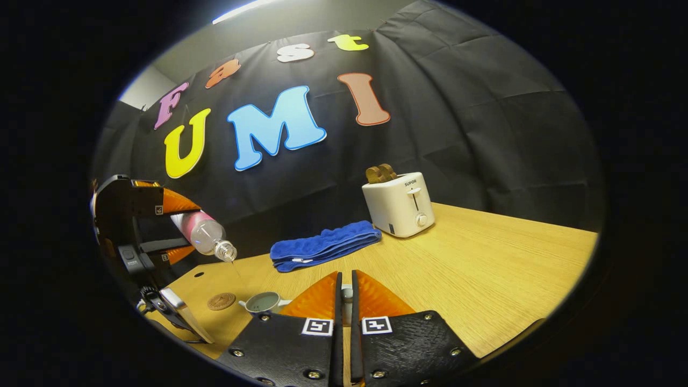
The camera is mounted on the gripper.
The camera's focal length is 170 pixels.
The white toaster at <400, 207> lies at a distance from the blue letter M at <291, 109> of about 59.9 centimeters.
